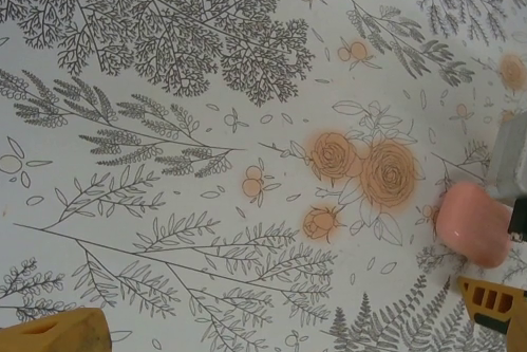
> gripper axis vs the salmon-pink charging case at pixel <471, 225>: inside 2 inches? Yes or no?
No.
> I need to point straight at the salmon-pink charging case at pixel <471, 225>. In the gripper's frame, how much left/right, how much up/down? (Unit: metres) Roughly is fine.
right 0.10, then down 0.07
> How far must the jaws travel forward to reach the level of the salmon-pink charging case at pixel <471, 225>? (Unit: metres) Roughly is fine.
0.15
